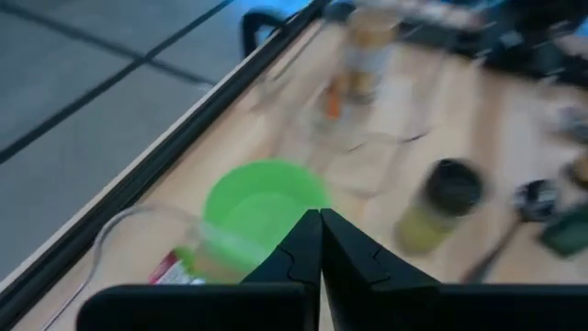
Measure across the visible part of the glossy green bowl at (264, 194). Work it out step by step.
True size ≈ 12.1 cm
Edges: (208, 248), (303, 167)
Size in pixels = sqrt((303 - 208)^2 + (248 - 167)^2) = 125 px
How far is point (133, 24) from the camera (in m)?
2.36
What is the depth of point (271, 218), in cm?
32.1
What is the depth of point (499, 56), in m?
0.49
